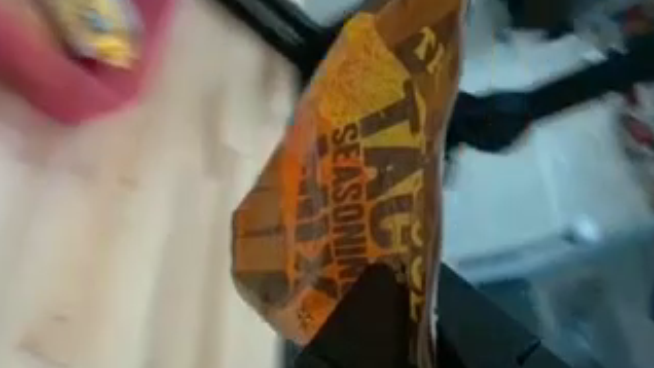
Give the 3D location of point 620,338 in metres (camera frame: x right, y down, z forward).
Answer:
(0.646, 0.339, 1.460)

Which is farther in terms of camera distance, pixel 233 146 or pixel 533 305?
pixel 533 305

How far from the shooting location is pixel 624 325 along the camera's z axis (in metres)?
1.465

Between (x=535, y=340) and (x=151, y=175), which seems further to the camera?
(x=151, y=175)

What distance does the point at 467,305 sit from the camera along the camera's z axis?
87 millimetres

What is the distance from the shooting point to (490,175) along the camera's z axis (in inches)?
141.84

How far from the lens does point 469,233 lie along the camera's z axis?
3.122m

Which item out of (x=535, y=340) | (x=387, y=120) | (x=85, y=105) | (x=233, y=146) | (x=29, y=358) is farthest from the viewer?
(x=233, y=146)

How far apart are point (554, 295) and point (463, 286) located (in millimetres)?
1626

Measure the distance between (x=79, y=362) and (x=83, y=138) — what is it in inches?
6.63

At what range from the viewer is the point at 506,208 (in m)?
3.598

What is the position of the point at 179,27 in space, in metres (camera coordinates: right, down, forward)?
(-0.144, -0.154, 0.652)

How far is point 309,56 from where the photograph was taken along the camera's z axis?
0.794 m

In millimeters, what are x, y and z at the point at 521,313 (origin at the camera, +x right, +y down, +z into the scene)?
(481, 320, 1648)

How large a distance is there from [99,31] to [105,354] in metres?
0.221

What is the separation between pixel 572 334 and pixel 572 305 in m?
0.069

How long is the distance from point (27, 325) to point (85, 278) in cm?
5.5

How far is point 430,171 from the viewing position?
0.097 meters

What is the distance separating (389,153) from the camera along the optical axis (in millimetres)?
107

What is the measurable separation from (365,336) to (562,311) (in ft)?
5.319

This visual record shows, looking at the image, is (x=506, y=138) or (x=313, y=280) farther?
(x=506, y=138)

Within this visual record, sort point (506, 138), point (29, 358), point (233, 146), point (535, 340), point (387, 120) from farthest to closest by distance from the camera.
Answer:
point (506, 138), point (233, 146), point (29, 358), point (387, 120), point (535, 340)

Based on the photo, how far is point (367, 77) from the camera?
116 mm
